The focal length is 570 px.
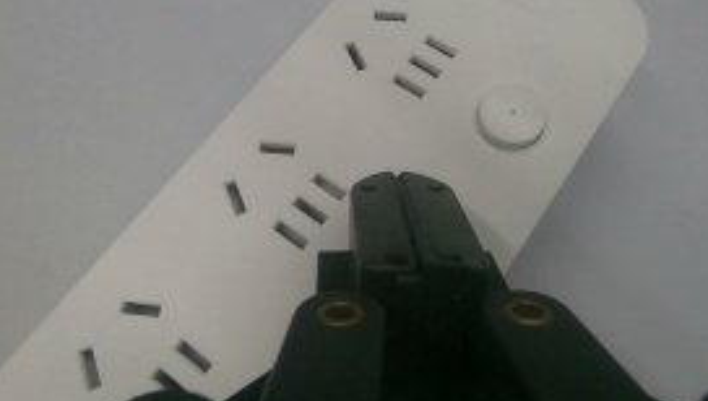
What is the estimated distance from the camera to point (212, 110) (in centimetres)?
15.9

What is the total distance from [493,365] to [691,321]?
3.88 inches

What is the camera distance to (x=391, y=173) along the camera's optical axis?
4.64 inches

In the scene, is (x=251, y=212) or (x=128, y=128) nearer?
(x=251, y=212)

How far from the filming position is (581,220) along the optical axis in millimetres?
148

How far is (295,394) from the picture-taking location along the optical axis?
0.057 meters

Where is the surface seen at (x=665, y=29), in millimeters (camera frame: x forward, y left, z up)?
(169, -92, 51)

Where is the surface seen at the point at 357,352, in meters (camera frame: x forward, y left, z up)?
(0.063, 0.000, -0.017)

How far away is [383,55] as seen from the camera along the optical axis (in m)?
0.129

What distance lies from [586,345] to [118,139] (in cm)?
13.4

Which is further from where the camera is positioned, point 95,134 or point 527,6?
point 95,134

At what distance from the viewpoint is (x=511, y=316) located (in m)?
0.069

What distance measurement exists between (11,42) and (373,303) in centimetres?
15.6

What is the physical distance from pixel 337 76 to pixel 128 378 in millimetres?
75

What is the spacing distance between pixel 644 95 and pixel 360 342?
0.134m

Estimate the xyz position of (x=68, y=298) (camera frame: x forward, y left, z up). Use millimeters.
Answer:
(110, 56, -19)

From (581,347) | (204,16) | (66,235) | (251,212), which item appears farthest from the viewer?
(204,16)

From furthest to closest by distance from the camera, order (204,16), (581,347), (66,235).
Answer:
(204,16) > (66,235) > (581,347)

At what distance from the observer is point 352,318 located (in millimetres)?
72

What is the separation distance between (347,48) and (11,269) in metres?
0.102

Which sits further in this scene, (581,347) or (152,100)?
(152,100)

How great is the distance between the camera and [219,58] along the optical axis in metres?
0.165

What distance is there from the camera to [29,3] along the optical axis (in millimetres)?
172
